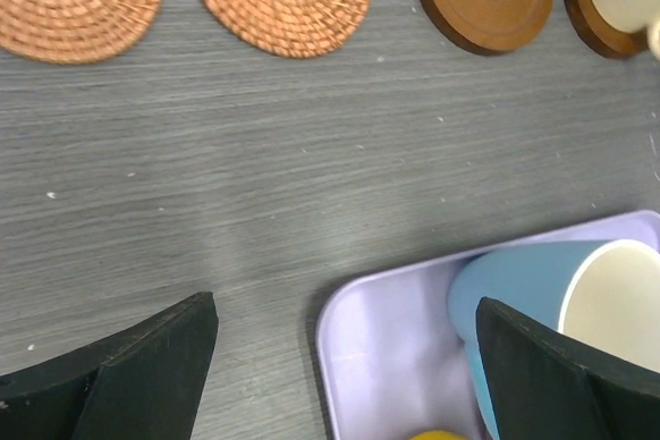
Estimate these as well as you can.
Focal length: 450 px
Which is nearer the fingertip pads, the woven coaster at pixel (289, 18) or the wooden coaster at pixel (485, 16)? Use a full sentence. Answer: Relative to the fingertips, the closer of the woven coaster at pixel (289, 18) and the wooden coaster at pixel (485, 16) is the woven coaster.
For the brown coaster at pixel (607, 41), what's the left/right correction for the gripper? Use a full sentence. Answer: The left/right gap between the gripper fingers and the brown coaster at pixel (607, 41) measures 7.6 inches to the right.
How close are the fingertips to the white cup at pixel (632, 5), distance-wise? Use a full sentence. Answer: The white cup at pixel (632, 5) sits 12.6 inches from the gripper's fingertips.
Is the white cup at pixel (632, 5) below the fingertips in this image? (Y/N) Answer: N.
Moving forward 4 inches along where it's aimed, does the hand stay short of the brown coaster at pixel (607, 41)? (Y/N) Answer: Y
